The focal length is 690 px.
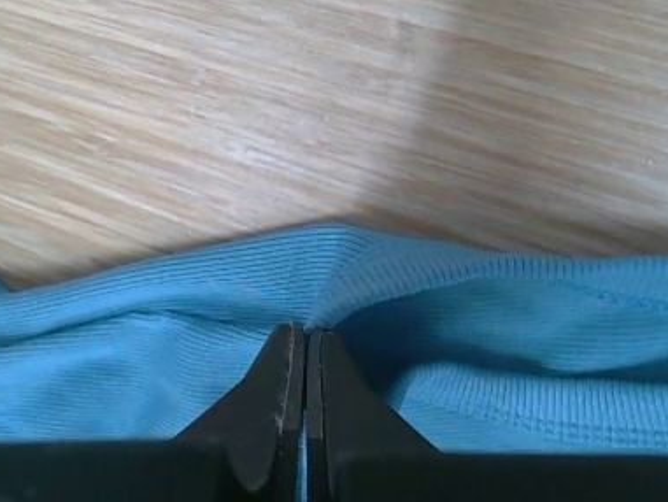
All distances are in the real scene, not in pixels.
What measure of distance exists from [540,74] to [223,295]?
0.099 meters

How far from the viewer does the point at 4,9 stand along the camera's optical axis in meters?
0.186

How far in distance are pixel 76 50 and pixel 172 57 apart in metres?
0.031

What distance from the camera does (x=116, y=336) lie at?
0.206 metres

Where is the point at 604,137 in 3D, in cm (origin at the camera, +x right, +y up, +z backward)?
(5.7, 2.4, -14.5)

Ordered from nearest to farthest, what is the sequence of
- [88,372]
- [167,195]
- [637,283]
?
[637,283] < [167,195] < [88,372]

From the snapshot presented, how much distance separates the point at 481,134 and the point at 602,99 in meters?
0.026

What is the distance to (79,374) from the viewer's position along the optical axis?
0.709ft

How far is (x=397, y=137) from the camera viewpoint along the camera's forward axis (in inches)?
6.37

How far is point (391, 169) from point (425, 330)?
40 mm

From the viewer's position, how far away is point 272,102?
0.169 m

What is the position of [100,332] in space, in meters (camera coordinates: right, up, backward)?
(-0.071, -0.025, -0.206)

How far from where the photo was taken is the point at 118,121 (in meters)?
0.188

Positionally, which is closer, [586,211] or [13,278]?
[586,211]

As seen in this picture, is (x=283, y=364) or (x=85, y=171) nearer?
(x=283, y=364)

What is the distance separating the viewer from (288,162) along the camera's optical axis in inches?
6.87

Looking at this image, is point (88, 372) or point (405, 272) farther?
point (88, 372)

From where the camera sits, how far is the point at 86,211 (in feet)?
0.674

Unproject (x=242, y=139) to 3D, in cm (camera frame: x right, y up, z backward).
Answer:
(-2.4, 2.9, -17.6)

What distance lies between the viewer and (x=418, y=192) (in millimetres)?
165

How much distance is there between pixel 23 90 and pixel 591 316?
0.541 ft

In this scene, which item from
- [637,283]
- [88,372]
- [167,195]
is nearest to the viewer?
[637,283]

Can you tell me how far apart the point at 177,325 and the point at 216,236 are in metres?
0.028
